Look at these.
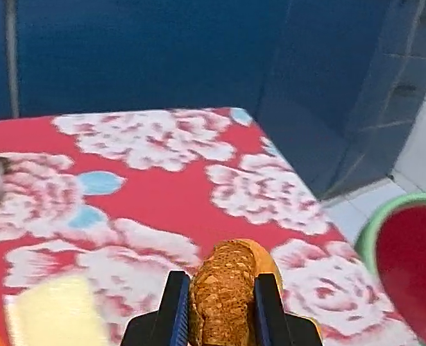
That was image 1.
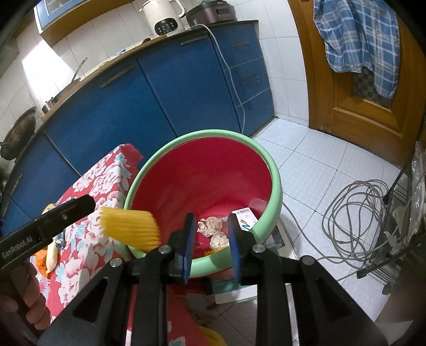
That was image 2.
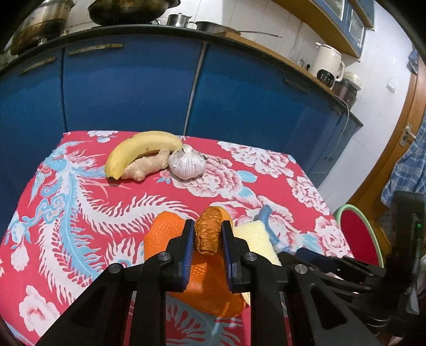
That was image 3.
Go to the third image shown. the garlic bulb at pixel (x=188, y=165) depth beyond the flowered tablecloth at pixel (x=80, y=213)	73 millimetres
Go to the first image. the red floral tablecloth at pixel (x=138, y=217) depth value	298 millimetres
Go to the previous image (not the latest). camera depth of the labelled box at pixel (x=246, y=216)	378 millimetres
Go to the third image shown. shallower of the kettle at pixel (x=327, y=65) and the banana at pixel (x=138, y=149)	The banana
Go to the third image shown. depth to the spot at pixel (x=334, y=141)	820 millimetres
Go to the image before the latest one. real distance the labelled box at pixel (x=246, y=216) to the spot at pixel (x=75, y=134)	668 millimetres
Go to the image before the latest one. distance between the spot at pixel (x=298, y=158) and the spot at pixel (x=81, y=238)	997 millimetres
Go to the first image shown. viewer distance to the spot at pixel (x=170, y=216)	305 millimetres
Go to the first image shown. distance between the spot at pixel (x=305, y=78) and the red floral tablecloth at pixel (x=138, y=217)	621 millimetres
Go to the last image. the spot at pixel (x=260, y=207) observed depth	236 millimetres
